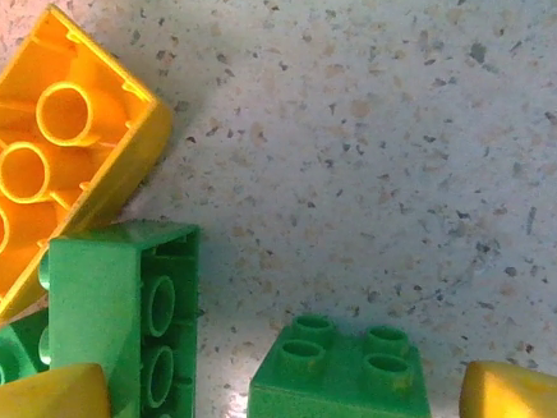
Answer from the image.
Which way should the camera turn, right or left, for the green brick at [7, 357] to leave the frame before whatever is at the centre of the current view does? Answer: Right.
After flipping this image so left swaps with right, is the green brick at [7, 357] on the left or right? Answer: Right.
